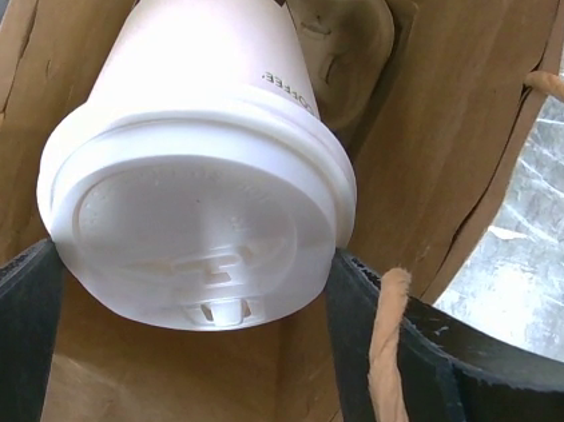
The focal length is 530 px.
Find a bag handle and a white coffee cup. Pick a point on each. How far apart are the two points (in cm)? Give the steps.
Bag handle: at (384, 375), depth ≈ 9.2 cm
White coffee cup: at (197, 186), depth ≈ 12.7 cm
Offset in the image plane ≈ 4.9 cm
Depth offset = 12.7 - 9.2 = 3.5 cm
Total distance = √(offset in the image plane² + depth offset²) = √(4.9² + 3.5²) = 6.0 cm
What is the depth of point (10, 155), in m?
0.167
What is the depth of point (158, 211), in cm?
13.4
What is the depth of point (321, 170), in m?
0.128
